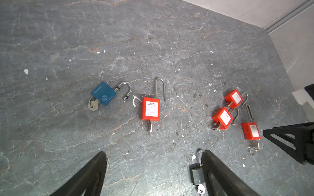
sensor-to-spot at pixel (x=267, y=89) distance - 470 millimeters
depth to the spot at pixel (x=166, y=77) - 310 millimeters
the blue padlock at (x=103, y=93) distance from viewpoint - 227 millimeters
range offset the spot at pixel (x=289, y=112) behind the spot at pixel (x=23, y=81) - 279 millimeters
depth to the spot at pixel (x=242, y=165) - 318 millimeters
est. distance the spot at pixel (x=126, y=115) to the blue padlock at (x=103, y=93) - 63 millimeters
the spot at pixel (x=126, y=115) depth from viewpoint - 246 millimeters
